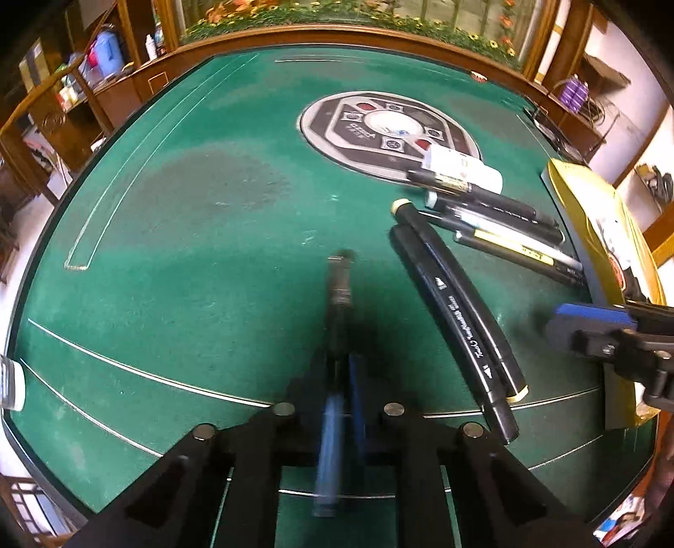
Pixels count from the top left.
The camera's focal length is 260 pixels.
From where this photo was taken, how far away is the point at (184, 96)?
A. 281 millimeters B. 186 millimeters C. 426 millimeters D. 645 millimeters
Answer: A. 281 millimeters
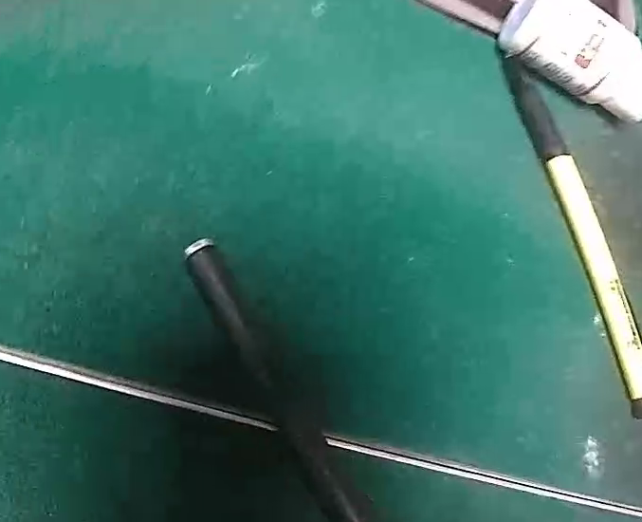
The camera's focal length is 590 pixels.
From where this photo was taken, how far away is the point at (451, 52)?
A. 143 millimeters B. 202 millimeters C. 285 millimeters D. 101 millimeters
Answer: B. 202 millimeters
